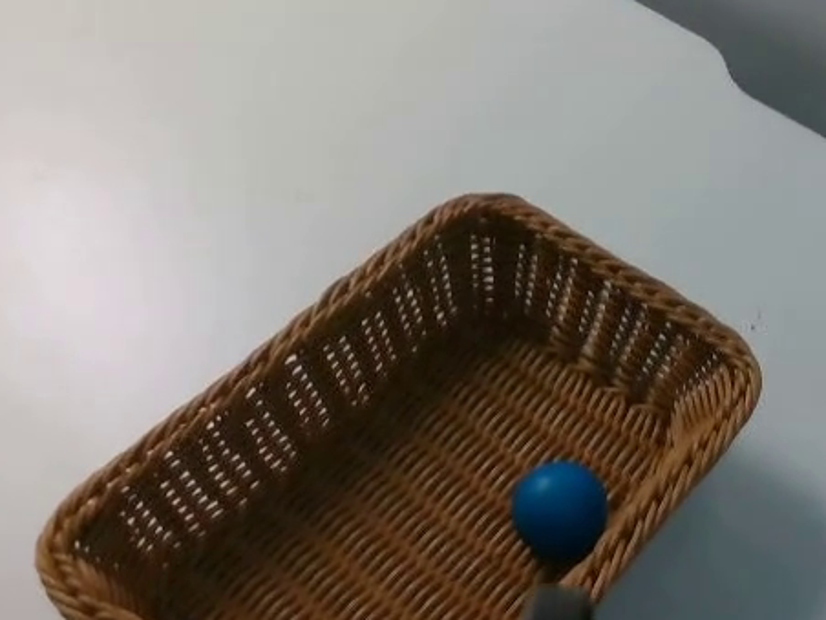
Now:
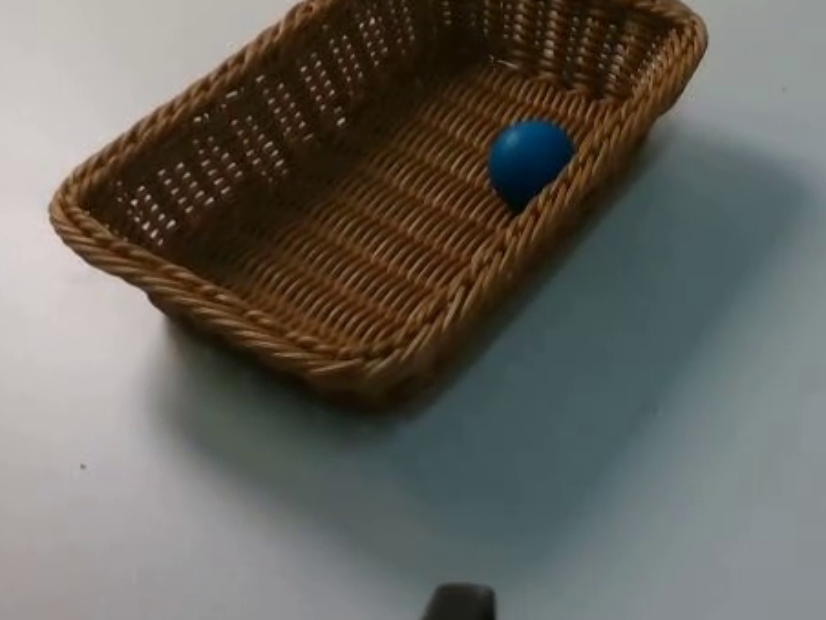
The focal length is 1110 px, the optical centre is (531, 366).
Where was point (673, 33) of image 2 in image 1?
[725, 369]
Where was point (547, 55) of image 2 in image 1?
[589, 344]
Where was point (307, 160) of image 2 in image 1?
[323, 451]
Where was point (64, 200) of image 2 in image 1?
[54, 540]
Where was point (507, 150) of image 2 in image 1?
[534, 497]
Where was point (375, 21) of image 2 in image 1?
[413, 292]
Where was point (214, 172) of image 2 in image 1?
[221, 475]
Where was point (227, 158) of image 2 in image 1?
[237, 459]
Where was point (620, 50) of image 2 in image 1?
[667, 361]
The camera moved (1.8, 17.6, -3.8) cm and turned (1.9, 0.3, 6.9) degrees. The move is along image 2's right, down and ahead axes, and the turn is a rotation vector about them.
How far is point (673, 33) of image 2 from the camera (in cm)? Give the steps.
Match in image 1: (725, 369)
Lens distortion: small
Corrected for the turn = (725, 369) rotated by (-1.9, -0.3, -6.9) degrees = (720, 383)
Shift in y = 383 - 33 = 350 px
Pixels from centre = 383 - 366 = 17 px
Depth = (focal length * move down - pixels from centre * move ahead) / shift = (1110 * 17.6 - 17 * (-3.8)) / 350 = (19536 - (-64.6)) / 350 = 19600.6 / 350 = 56.0 cm
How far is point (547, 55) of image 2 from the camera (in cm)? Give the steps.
Match in image 1: (589, 344)
Lens distortion: small
Corrected for the turn = (589, 344) rotated by (-1.9, -0.3, -6.9) degrees = (582, 374)
Shift in y = 374 - 55 = 319 px
Pixels from centre = 374 - 366 = 8 px
Depth = (focal length * move down - pixels from centre * move ahead) / shift = (1110 * 17.6 - 8 * (-3.8)) / 319 = (19536 - (-30.4)) / 319 = 19566.4 / 319 = 61.3 cm
